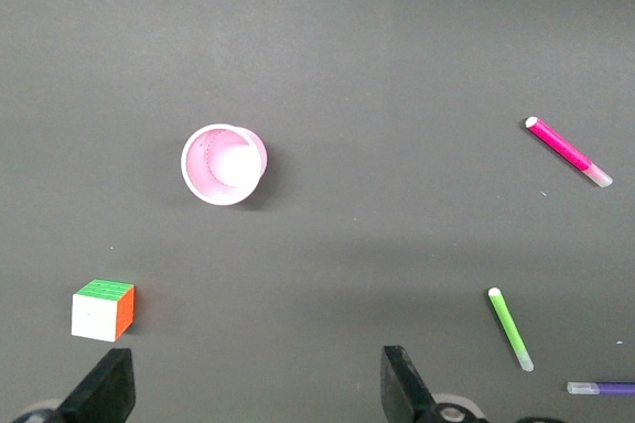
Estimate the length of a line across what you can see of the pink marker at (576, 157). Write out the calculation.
Actual size: about 13.6 cm
Edge pixels: (528, 119), (610, 184)
Apparent size = sqrt((610 - 528)^2 + (184 - 119)^2) = 105 px
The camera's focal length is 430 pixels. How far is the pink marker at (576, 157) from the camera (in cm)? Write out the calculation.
Distance = focal length * actual size / apparent size = 430 * 13.6 / 105 = 55.7 cm
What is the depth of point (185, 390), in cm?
64.4
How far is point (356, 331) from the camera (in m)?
0.60
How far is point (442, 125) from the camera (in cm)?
54.0
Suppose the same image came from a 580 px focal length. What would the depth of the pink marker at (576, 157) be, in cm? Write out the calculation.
Distance = focal length * actual size / apparent size = 580 * 13.6 / 105 = 75.1 cm
